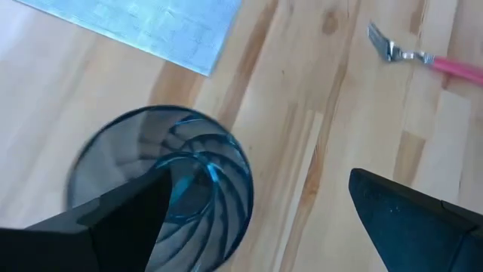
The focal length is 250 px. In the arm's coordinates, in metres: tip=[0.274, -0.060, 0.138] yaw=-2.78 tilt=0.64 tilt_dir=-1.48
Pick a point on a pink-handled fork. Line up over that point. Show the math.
Pink-handled fork: pixel (393, 54)
Spot straight below the gripper: (227, 194)
Offset right in the picture ≈ 0.195 m
Offset up in the picture ≈ 0.164 m
Picture right, in the arm's axes = (cos(yaw), sin(yaw)) = (cos(-2.78), sin(-2.78)) = (-0.935, -0.354)
Picture up, in the arm's axes = (-sin(yaw), cos(yaw)) = (0.354, -0.935)
Move = offset right · picture right + offset up · picture up = 0.195 · (-0.935, -0.354) + 0.164 · (0.354, -0.935) = (-0.124, -0.222) m
New position = tip + move = (0.274, -0.060) + (-0.124, -0.222) = (0.150, -0.282) m
Length of the move = √((-0.124)² + (-0.222)²) = 0.254 m
Lined up before moving (within 0.02 m)? 0.254 ≥ 0.02, so no
